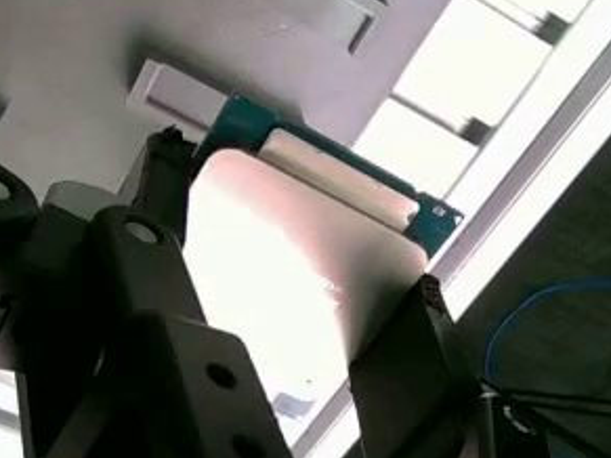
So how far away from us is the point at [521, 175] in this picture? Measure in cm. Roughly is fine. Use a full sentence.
The distance from the camera to the point at [521, 175] is 30 cm.
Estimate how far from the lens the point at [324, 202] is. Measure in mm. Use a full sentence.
From the viewpoint of this photo, the point at [324, 202] is 147 mm away.
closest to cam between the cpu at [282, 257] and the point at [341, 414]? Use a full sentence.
Comparing the cpu at [282, 257] and the point at [341, 414], the smaller distance from the camera belongs to the cpu at [282, 257].
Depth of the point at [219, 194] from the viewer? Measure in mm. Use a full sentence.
The camera sees the point at [219, 194] at a depth of 143 mm.
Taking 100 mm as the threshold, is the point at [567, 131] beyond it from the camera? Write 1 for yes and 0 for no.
1
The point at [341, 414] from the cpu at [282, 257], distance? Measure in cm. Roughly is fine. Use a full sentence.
The point at [341, 414] and the cpu at [282, 257] are 21 cm apart.
